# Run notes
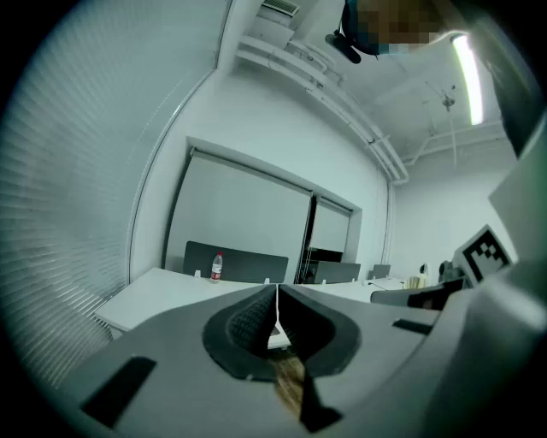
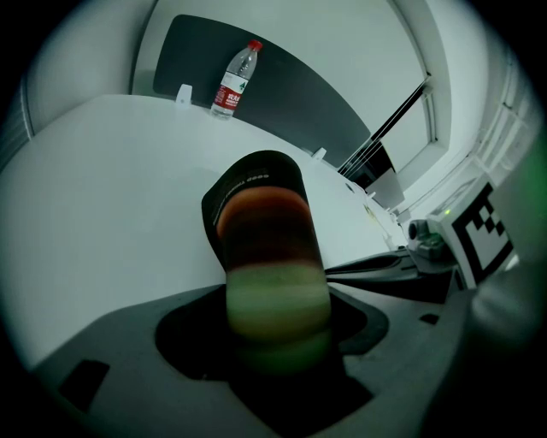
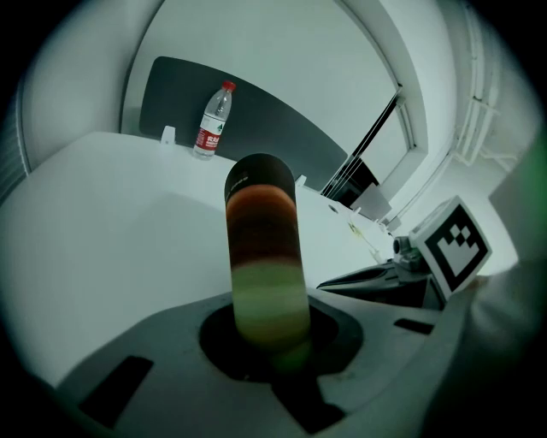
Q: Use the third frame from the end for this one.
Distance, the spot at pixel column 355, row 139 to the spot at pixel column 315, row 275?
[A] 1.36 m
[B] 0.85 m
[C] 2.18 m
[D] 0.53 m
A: C
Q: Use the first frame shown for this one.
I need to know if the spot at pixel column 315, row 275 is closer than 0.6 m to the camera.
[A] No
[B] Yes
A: A
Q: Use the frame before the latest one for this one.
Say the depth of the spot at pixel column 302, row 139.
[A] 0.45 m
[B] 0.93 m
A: A
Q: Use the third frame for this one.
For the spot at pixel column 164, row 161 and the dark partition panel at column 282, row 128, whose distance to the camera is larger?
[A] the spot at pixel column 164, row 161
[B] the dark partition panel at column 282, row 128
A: B
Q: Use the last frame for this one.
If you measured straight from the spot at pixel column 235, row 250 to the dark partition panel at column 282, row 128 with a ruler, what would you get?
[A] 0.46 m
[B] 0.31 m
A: A
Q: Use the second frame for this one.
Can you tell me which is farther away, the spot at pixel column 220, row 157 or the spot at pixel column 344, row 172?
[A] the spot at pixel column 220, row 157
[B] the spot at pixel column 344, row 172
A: B
